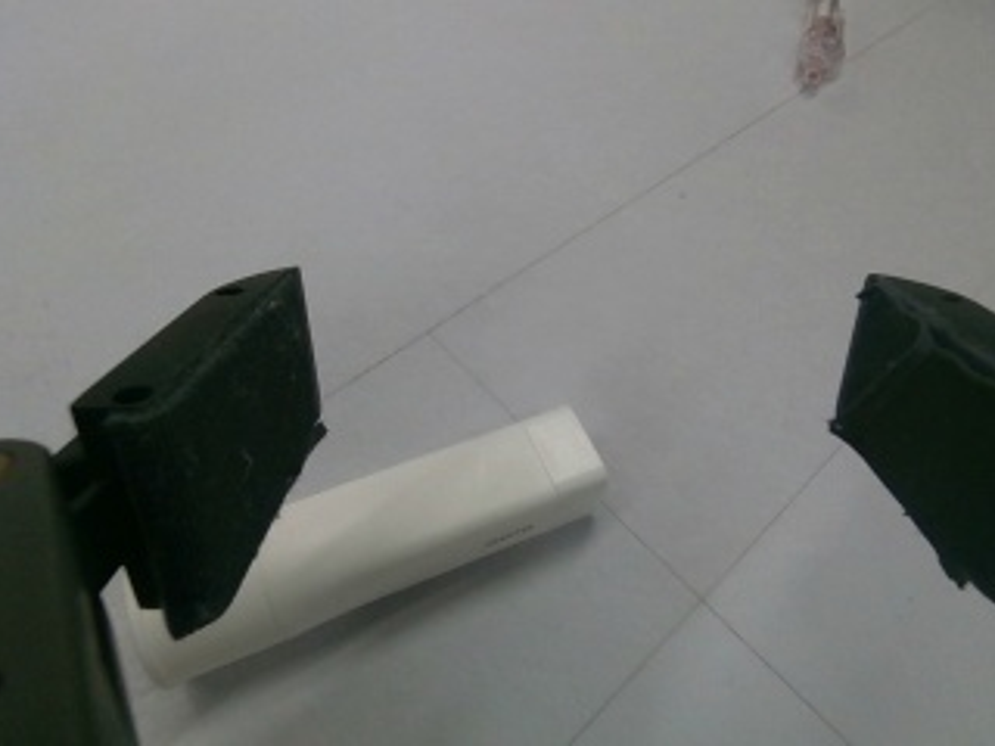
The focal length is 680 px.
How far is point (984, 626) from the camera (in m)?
0.143
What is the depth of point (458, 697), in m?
0.128
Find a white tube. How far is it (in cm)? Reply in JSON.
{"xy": [362, 539], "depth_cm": 12.3}
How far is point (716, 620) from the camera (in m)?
0.140
